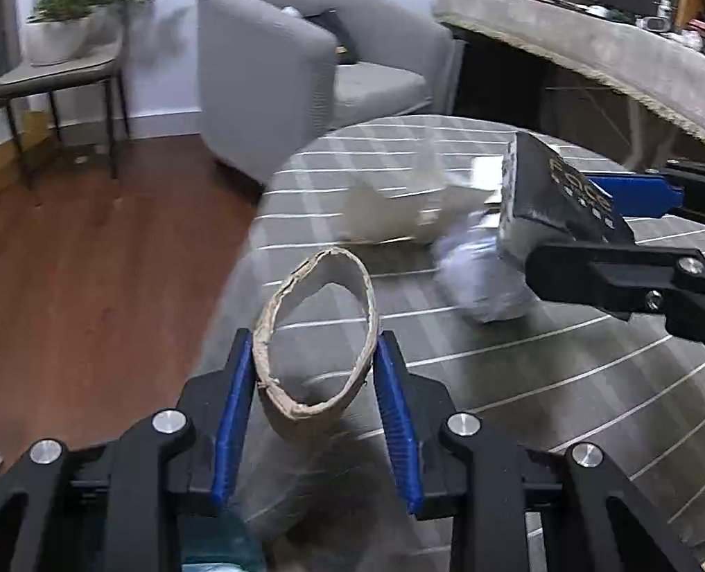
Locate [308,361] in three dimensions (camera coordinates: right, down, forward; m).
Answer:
(-0.020, 0.035, 0.196)

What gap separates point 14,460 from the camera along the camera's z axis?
0.537 metres

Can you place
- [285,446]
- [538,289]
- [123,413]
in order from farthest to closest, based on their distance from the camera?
[123,413] > [285,446] > [538,289]

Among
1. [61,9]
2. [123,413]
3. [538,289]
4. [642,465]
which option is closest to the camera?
[538,289]

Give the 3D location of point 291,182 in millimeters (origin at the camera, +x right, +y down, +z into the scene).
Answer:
(-46, -79, 315)

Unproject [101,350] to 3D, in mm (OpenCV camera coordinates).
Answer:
(-511, 147, 764)

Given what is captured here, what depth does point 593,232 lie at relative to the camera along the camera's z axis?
0.116m

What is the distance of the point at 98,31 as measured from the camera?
1049 millimetres

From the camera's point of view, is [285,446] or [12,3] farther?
[12,3]

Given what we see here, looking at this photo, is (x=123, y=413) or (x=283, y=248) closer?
(x=283, y=248)

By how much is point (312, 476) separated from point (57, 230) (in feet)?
3.800

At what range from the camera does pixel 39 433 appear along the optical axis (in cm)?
59.4

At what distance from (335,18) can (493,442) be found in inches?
59.79

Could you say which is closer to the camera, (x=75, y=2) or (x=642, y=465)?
(x=642, y=465)

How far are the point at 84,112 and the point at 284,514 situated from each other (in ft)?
5.564

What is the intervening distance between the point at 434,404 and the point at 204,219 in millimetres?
1161

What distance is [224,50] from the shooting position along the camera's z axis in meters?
0.948

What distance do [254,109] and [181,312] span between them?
0.535 meters

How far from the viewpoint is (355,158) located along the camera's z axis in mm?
360

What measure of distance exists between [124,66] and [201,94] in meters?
0.527

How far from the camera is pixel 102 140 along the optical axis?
1.438 m

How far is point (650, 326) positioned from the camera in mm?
237

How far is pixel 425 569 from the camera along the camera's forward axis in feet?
0.543
